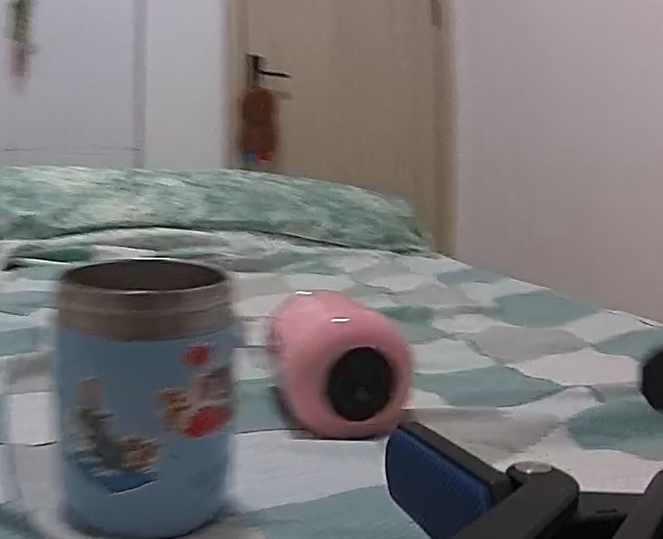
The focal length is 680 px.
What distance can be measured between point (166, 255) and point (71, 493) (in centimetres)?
80.9

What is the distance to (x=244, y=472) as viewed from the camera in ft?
1.143

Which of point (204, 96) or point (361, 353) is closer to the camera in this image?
point (361, 353)

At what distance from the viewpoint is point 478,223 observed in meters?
2.604

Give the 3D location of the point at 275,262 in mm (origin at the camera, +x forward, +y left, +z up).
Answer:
(1119, 92, 11)

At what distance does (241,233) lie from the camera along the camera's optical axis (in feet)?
3.801

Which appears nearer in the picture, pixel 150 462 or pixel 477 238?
pixel 150 462

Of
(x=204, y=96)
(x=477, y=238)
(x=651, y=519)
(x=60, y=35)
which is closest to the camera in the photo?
(x=651, y=519)

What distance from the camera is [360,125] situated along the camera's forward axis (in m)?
2.527

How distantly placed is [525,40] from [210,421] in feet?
7.478

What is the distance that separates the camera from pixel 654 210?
177.4 centimetres

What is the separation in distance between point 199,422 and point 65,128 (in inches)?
83.44

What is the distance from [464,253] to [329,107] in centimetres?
78.1

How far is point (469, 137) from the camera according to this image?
261.7cm

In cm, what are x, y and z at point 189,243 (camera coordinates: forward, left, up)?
(109.4, 23.0, 4.2)

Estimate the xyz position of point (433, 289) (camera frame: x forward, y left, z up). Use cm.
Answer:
(88.2, -13.3, -2.5)

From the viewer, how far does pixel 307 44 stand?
7.929ft

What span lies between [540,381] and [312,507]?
0.269m

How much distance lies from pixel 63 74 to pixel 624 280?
6.290 feet

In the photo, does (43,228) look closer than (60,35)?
Yes

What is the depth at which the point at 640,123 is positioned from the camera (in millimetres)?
1801

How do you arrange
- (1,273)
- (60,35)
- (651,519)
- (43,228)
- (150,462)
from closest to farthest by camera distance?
(651,519), (150,462), (1,273), (43,228), (60,35)

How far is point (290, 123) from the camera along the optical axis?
242.6 centimetres
